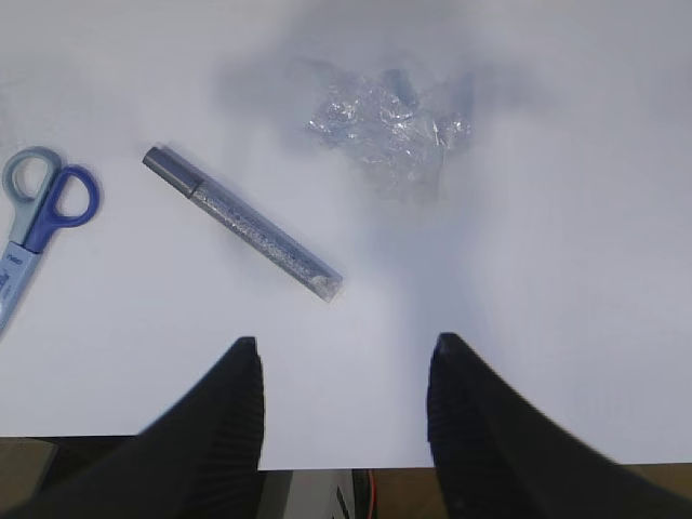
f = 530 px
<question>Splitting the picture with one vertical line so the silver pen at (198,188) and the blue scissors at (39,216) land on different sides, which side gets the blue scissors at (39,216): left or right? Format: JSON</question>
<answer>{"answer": "left"}</answer>
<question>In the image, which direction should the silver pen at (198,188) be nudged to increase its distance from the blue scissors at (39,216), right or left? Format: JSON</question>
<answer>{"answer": "right"}</answer>
